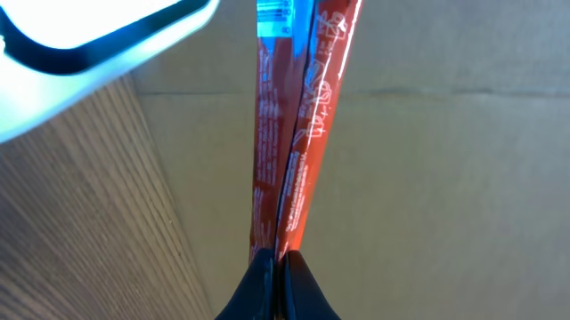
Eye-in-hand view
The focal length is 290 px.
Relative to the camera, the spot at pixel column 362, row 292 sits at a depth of 34.5 cm.
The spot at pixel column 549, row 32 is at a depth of 17.2 cm.
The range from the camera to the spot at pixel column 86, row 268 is 15.9 cm.
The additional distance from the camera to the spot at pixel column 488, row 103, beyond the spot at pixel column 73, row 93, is 12.7 cm.
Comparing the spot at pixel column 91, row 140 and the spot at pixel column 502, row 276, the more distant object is the spot at pixel column 502, row 276.
